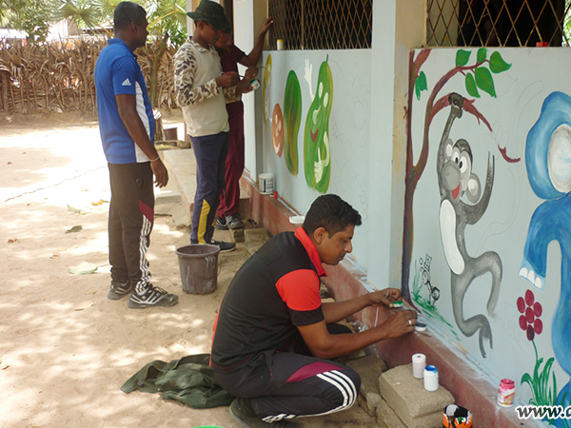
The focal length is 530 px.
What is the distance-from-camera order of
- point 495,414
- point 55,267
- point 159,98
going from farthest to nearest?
point 159,98, point 55,267, point 495,414

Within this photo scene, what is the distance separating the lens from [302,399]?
2.47 m

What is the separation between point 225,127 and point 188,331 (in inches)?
72.6

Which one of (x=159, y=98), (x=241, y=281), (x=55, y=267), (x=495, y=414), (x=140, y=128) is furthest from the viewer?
(x=159, y=98)

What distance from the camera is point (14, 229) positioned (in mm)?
5942

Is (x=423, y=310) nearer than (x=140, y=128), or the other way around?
(x=423, y=310)

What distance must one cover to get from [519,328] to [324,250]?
2.93 ft

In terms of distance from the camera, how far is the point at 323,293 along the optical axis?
3740 mm

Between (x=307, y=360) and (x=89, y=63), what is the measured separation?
614 inches

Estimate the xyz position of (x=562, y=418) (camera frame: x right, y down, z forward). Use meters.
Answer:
(0.99, 0.73, 1.87)

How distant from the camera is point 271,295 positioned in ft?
8.11

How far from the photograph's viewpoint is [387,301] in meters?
2.78

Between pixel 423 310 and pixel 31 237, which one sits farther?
pixel 31 237

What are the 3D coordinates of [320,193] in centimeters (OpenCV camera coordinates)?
(28, -16, 426)

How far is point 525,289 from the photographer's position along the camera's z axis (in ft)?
6.66

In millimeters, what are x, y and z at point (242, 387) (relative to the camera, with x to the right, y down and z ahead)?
(-205, 826, 2546)

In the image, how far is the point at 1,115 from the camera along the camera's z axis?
15.6 meters

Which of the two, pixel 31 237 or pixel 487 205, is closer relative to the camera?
pixel 487 205

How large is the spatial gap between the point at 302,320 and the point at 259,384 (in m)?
0.38

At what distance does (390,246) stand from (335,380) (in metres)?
0.85

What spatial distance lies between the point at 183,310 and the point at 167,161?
4.80 meters

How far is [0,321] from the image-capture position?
3.82 metres

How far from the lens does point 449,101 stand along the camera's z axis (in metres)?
2.45
